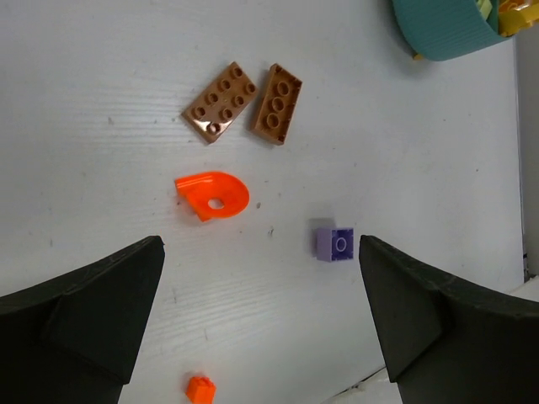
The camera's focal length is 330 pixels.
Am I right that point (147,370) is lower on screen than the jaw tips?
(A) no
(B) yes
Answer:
B
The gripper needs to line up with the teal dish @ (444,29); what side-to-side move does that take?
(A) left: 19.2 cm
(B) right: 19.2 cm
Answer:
B
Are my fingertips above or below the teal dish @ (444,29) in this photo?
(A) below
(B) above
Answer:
A
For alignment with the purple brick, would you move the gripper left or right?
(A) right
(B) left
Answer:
A
